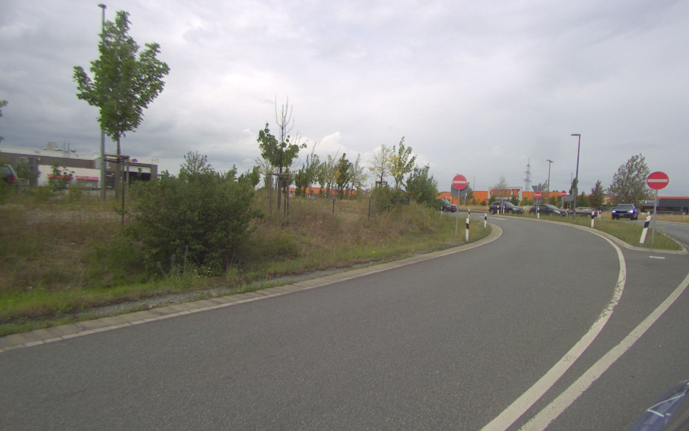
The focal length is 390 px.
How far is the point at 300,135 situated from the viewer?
16.7 metres

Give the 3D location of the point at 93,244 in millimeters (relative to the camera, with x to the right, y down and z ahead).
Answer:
(-6038, 682, 9382)

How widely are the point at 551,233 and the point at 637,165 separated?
6128 centimetres

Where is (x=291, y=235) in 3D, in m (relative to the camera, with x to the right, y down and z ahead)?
(-1.97, 0.72, 14.33)

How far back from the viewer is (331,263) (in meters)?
11.1

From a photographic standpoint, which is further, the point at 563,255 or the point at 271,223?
the point at 271,223

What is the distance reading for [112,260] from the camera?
920cm

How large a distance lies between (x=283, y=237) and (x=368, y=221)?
643 centimetres

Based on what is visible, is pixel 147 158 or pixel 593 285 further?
pixel 147 158

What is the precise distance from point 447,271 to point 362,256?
323 cm

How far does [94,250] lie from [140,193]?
1.75 metres

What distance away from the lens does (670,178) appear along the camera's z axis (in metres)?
15.8

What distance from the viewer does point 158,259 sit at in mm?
9021

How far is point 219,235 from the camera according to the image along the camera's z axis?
31.0 feet

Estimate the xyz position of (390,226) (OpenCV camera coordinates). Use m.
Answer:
(2.42, 0.52, 20.26)

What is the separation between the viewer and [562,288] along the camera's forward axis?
756 centimetres

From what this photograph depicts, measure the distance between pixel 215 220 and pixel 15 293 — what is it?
3990mm

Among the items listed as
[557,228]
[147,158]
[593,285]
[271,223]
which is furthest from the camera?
[147,158]

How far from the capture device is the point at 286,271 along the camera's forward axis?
9.92 metres

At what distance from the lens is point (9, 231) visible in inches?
359

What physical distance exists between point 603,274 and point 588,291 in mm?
2432

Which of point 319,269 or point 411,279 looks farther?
point 319,269

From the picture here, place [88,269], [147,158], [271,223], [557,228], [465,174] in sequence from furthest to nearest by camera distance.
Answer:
[147,158]
[557,228]
[465,174]
[271,223]
[88,269]
